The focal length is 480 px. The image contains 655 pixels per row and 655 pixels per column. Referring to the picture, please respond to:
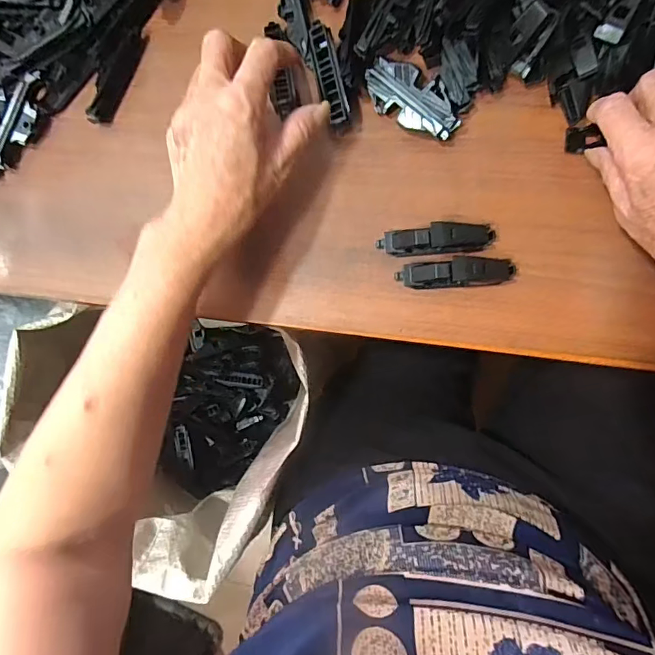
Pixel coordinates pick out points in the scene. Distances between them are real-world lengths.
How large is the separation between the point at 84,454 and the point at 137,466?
0.03 m

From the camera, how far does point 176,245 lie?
284 mm

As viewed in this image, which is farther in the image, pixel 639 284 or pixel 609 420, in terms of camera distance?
pixel 609 420

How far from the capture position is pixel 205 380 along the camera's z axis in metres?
0.67

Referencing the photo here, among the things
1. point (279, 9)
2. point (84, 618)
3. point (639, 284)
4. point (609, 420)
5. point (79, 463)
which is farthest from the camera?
point (609, 420)

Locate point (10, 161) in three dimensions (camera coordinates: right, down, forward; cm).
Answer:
(-26.4, -13.8, 39.5)

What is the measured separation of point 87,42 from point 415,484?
0.45 metres

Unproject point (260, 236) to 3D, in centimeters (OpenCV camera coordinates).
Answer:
(-5.2, -7.0, 36.9)

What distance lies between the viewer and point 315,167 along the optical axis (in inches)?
14.50

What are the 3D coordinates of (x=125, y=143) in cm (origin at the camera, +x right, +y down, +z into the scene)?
(-16.6, -15.1, 39.0)

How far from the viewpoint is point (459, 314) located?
346 mm

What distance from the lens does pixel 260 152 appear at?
295 mm

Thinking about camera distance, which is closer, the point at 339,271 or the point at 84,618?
the point at 84,618

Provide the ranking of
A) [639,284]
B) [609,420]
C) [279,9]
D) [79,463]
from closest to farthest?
[79,463] < [639,284] < [279,9] < [609,420]

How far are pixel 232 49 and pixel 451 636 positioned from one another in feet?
1.21

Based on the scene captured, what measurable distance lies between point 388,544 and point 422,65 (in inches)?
13.67

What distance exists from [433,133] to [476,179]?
0.05 meters

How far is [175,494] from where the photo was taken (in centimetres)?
61.6

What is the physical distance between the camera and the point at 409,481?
393 millimetres

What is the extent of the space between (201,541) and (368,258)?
33.0 centimetres

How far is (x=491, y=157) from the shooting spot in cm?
35.4

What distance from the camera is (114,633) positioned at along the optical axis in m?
0.26
